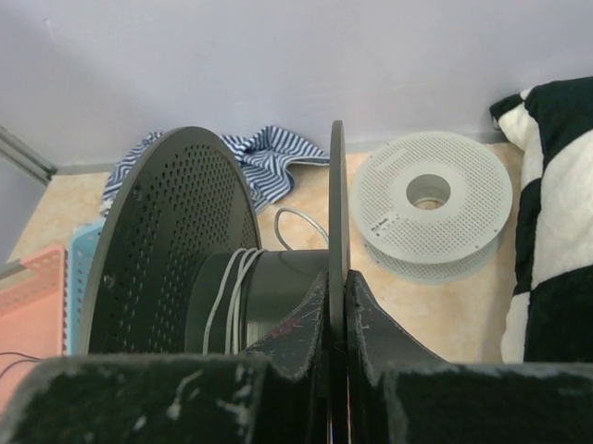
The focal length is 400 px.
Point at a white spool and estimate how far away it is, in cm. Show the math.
Position in the image: (430, 194)
Endpoints: (355, 181), (501, 230)
Span in the image = √((501 - 355)² + (230 - 181)²) = 154 px
True span ≈ 19.2 cm
Distance = focal length × true span / span in the image = 400 × 19.2 / 154 = 49.9 cm
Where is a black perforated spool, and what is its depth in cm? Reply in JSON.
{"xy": [182, 215], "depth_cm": 15.9}
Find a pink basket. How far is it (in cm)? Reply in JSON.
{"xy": [10, 318], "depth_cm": 59.8}
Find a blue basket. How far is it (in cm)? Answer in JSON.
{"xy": [83, 242], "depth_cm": 55.5}
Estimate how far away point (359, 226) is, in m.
0.496
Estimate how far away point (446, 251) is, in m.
0.458
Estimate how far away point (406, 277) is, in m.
0.520
